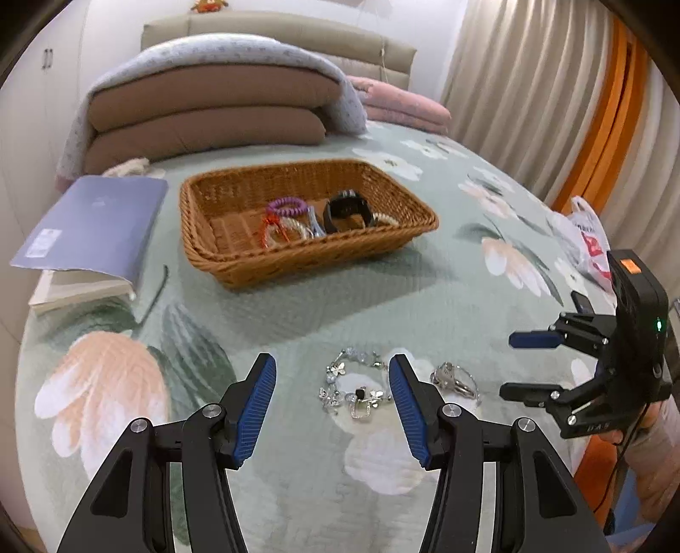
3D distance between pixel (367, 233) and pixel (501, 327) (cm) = 21.7
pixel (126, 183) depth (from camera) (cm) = 30.4
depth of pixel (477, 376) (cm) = 23.6
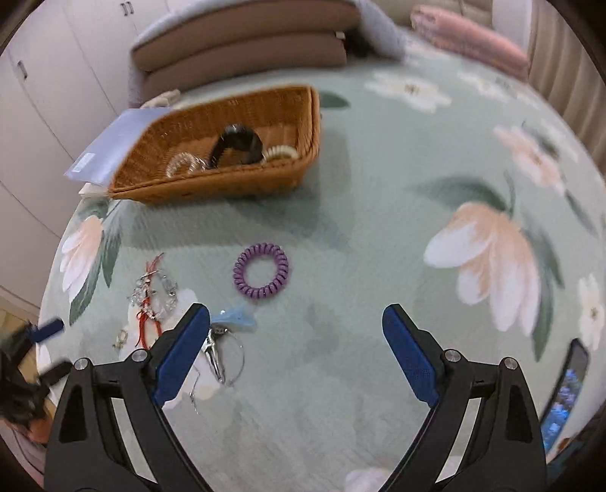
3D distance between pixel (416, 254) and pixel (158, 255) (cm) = 29.2
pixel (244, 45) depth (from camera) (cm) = 43.2
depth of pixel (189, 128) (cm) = 33.3
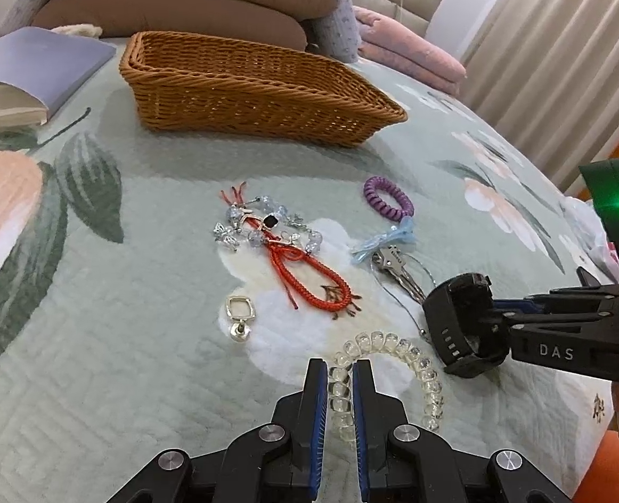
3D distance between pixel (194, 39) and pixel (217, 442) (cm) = 40.6
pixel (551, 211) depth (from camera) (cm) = 64.3
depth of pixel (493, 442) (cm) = 15.2
